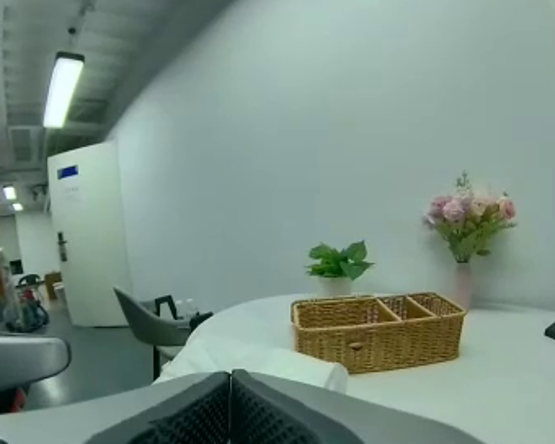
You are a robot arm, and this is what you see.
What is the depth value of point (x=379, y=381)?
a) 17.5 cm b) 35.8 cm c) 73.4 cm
b) 35.8 cm

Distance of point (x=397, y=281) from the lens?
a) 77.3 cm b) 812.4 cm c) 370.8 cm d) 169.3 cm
a) 77.3 cm

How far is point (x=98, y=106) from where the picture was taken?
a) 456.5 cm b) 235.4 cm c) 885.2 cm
b) 235.4 cm

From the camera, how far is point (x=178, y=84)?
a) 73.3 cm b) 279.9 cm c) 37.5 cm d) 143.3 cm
d) 143.3 cm

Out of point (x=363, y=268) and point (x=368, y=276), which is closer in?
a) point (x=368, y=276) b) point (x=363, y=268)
b) point (x=363, y=268)

